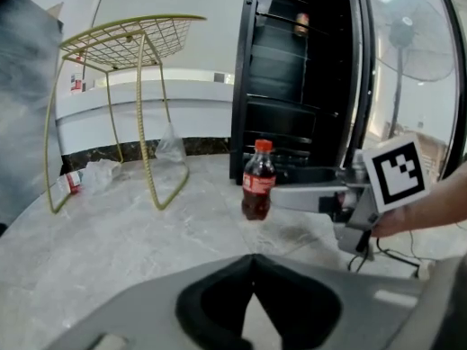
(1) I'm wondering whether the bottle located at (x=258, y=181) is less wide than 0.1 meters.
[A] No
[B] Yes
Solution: B
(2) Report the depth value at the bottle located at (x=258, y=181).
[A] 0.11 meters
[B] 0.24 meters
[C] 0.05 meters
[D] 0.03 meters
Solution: B
